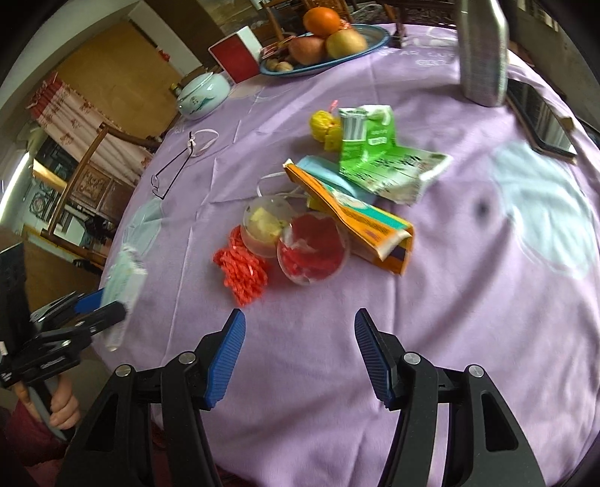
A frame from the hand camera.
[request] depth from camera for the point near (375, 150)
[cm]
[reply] 20.0 centimeters or so.
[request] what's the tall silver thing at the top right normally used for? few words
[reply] holding drinks
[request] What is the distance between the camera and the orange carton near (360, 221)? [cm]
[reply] Roughly 14.1 centimeters from the viewpoint.
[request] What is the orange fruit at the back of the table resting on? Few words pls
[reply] other fruit on a blue plate
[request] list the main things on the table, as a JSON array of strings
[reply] ["plate of fruit", "metal bottle", "smartphone", "green wrapper", "orange box", "eyeglasses", "lidded white pot", "red crinkled item", "yellow item", "round clear containers", "face mask"]
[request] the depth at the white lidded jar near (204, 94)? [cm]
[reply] I'd estimate 39.7 centimeters.
